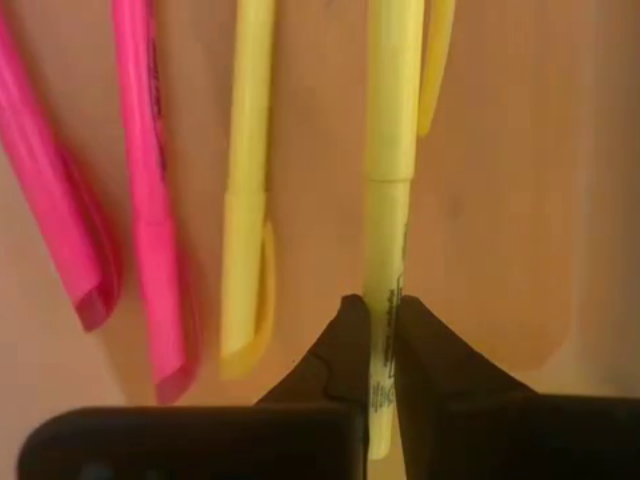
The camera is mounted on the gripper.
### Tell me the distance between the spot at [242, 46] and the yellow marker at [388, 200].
The direct distance between the spot at [242, 46] and the yellow marker at [388, 200] works out to 61 mm.

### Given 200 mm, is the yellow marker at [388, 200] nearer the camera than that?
Yes

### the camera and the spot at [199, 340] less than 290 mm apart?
Yes

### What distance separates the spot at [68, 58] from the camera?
The spot at [68, 58] sits 117 mm from the camera.

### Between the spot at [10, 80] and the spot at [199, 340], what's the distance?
The vector from the spot at [10, 80] to the spot at [199, 340] has a length of 92 mm.

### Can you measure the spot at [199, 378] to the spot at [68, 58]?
The actual distance between the spot at [199, 378] and the spot at [68, 58] is close to 109 mm.

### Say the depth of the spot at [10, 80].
The spot at [10, 80] is at a depth of 109 mm.

